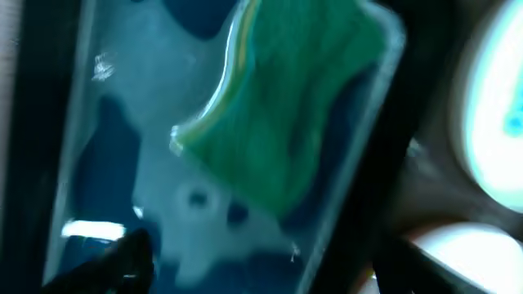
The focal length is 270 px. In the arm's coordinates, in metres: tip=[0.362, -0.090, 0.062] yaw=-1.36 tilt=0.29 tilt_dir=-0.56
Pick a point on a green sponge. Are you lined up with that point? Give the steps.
Green sponge: at (306, 42)
Where the gripper would land: (237, 175)
Error right in the image: about 0.028 m
Error up in the image: about 0.073 m
Image right, in the arm's axes = (cos(yaw), sin(yaw)) = (cos(-1.36), sin(-1.36)) = (0.209, -0.978)
Image up, in the arm's axes = (-sin(yaw), cos(yaw)) = (0.978, 0.209)
Move = error right * image right + error up * image up = 0.028 * (0.209, -0.978) + 0.073 * (0.978, 0.209) = (0.077, -0.012) m
Target = tip + move = (0.362, -0.090) + (0.077, -0.012) = (0.439, -0.102) m
Length of the move = sqrt(0.077^2 + (-0.012)^2) = 0.078 m
Lined up (within 0.02 m)? 0.078 >= 0.02, so no
